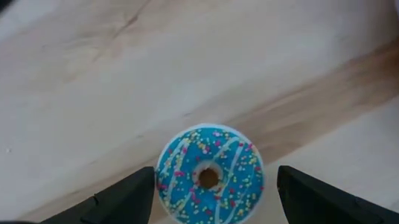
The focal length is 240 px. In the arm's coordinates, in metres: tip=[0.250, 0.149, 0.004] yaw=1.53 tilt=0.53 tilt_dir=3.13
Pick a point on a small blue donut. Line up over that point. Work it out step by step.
Small blue donut: at (209, 178)
Spot straight below the gripper: (218, 178)
Offset right in the picture ≈ -0.004 m
Offset up in the picture ≈ 0.000 m
Picture right, in the arm's axes = (cos(yaw), sin(yaw)) = (cos(1.53), sin(1.53)) = (0.041, 0.999)
Picture up, in the arm's axes = (-sin(yaw), cos(yaw)) = (-0.999, 0.041)
Move = offset right × picture right + offset up × picture up = -0.004 × (0.041, 0.999) + 0.000 × (-0.999, 0.041) = (0.000, -0.004) m
New position = tip + move = (0.250, 0.149) + (0.000, -0.004) = (0.250, 0.145) m
Length of the move = √(0.000² + (-0.004)²) = 0.004 m
Lined up to begin with (within 0.02 m)? 0.004 < 0.02, so yes
